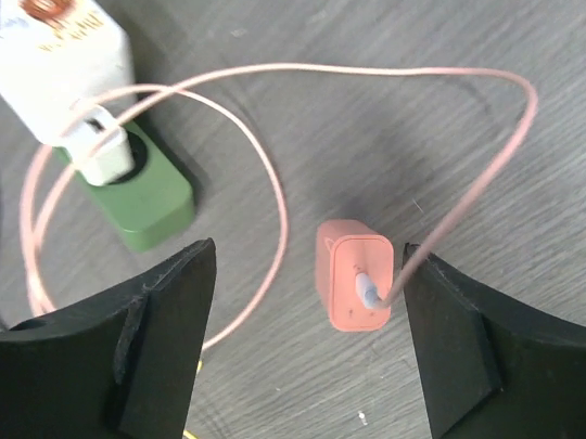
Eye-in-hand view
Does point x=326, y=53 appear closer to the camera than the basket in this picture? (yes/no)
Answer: I don't see the basket anywhere in the frame.
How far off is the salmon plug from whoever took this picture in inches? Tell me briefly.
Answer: 7.1 inches from the camera.
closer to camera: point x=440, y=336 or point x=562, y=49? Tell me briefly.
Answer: Point x=440, y=336 is closest.
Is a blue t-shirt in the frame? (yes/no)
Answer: no
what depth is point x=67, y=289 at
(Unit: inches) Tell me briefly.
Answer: Estimated at 13.0 inches.
